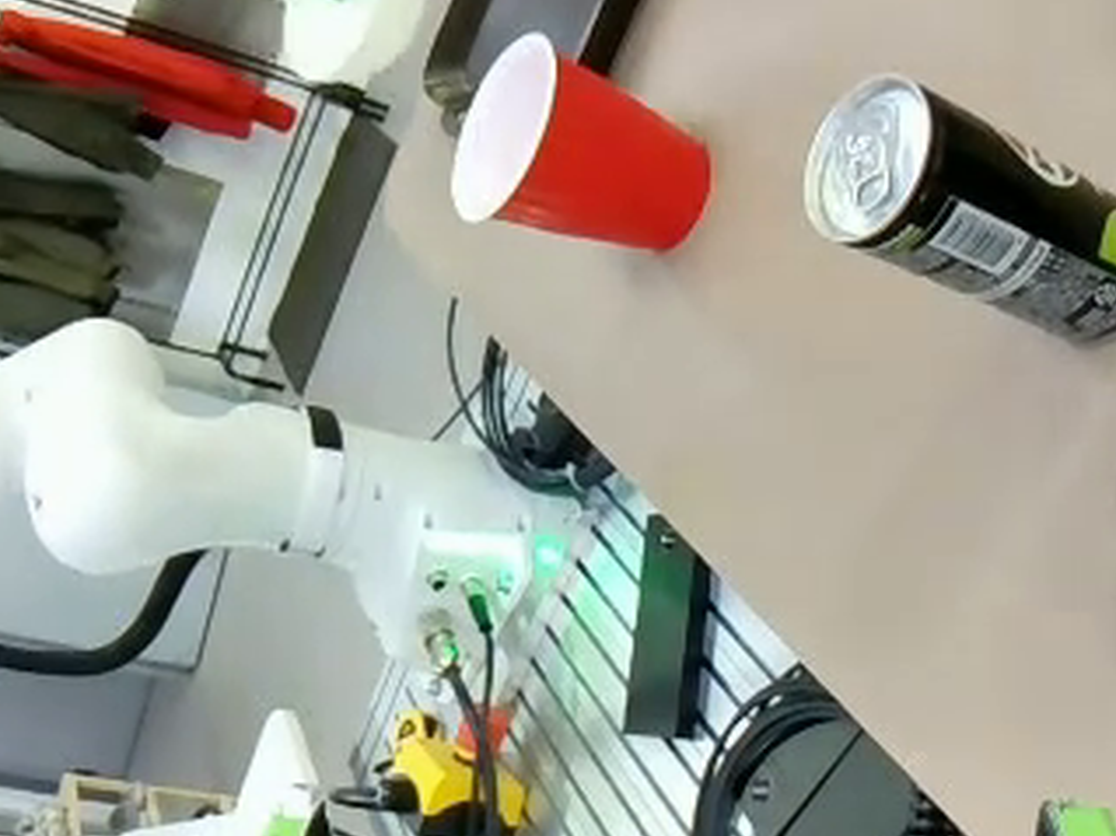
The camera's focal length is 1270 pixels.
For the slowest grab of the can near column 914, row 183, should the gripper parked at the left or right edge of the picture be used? Left.
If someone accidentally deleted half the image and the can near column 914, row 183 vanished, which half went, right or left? Right.
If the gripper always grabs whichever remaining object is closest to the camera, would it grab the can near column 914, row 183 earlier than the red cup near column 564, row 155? Yes.
